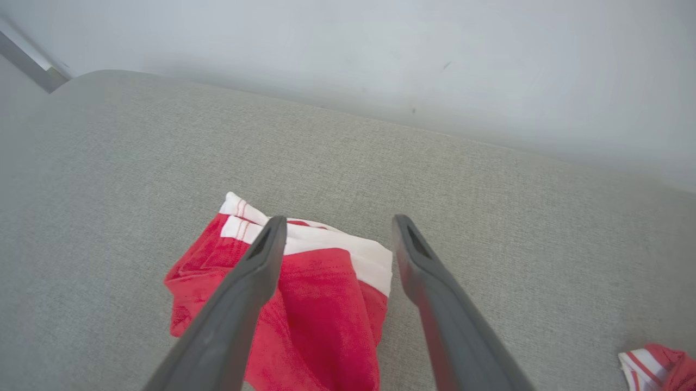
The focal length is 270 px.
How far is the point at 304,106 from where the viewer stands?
349 mm

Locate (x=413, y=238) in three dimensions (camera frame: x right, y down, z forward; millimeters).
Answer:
(24, 16, 94)

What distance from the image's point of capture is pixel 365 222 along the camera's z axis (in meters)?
0.253

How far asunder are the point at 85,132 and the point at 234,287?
0.421m

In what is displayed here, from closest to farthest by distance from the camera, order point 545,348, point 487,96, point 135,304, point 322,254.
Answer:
1. point 322,254
2. point 545,348
3. point 135,304
4. point 487,96

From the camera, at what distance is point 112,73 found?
0.418 meters

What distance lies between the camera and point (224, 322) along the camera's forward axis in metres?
0.062

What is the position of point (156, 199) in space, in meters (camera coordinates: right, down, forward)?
(-0.198, 0.005, 0.274)

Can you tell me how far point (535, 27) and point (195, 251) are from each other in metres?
0.402

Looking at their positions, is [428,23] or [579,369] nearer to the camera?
[579,369]

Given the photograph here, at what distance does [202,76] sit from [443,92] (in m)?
0.479

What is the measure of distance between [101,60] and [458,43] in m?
0.803

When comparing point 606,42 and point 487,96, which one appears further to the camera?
point 487,96

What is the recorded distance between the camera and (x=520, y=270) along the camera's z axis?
0.228 meters

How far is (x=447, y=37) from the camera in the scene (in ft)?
1.077

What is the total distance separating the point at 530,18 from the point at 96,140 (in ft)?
1.747

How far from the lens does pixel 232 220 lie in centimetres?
19.9

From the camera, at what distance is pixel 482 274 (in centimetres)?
22.7

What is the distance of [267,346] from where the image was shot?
0.148m

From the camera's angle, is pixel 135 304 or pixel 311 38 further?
pixel 311 38

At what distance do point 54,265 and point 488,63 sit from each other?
53.6cm

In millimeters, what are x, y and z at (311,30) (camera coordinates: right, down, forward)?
(-51, -236, 380)

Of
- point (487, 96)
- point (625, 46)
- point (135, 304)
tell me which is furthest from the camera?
point (487, 96)
